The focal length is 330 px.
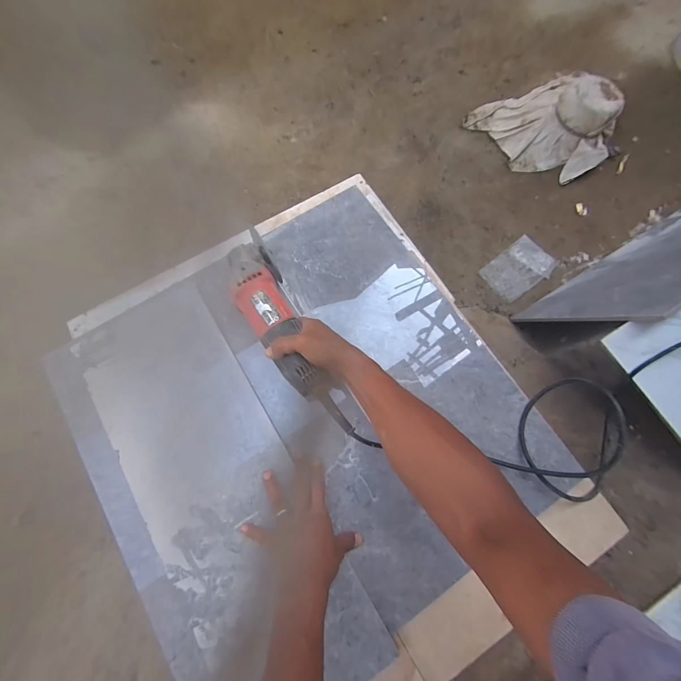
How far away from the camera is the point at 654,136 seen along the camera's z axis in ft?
3.048

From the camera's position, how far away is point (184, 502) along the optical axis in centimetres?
45.0

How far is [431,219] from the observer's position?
86.5 cm

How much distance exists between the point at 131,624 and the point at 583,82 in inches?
57.69

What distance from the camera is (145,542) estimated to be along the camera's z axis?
44.3cm

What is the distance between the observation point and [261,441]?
0.478 meters

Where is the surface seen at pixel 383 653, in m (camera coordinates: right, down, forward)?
(0.054, 0.388, 0.407)

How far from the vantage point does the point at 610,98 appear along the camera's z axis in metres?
0.793

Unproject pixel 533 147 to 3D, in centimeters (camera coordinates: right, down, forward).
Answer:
(51.7, -51.7, 88.0)

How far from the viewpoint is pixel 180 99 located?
3.112 feet

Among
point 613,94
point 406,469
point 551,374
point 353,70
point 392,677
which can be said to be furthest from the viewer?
point 353,70

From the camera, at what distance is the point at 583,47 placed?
1010 mm

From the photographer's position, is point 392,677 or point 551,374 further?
point 551,374

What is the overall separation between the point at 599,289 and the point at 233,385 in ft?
2.433

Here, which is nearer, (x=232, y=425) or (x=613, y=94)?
(x=232, y=425)

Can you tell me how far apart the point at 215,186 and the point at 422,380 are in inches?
29.18

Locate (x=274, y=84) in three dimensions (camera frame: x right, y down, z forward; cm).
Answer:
(-19.3, -75.2, 96.2)

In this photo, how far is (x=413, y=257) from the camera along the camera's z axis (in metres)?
0.569

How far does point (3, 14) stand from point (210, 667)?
176.6 cm

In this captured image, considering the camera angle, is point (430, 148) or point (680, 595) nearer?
point (680, 595)

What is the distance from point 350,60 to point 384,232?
764 millimetres

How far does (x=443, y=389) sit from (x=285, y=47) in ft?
3.731

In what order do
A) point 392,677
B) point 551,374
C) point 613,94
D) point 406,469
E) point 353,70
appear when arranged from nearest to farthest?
point 406,469
point 392,677
point 551,374
point 613,94
point 353,70
